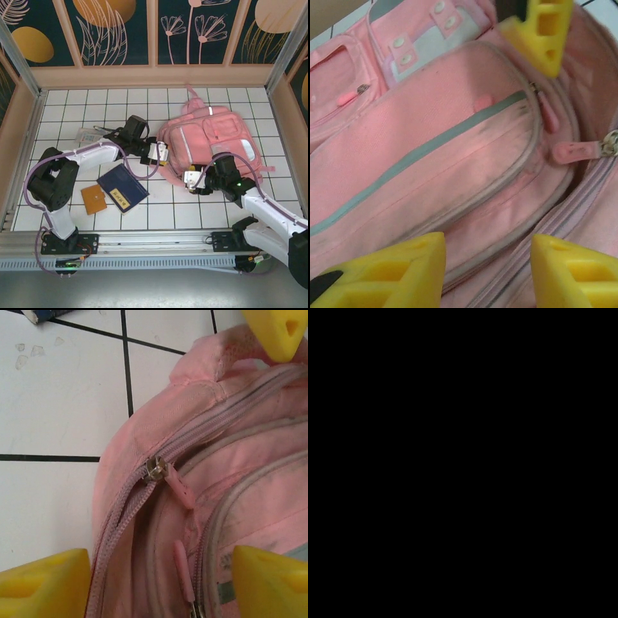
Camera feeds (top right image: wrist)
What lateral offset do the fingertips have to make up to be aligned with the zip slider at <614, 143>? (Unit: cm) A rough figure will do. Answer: right: 7 cm
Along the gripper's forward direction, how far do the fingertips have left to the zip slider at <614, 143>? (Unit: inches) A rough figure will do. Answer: 2 in
